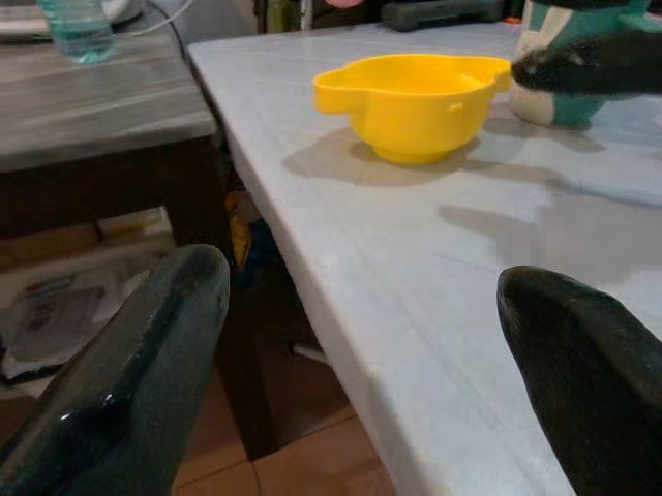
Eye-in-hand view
Operator: Estimate the distance between the camera and the yellow plastic bowl.
A. 25 centimeters B. 42 centimeters
Robot: A. 25 centimeters
Operator: Before the grasp: does the yellow plastic bowl fit within a 5 centimeters grip aperture?
A. Yes B. No
Robot: B. No
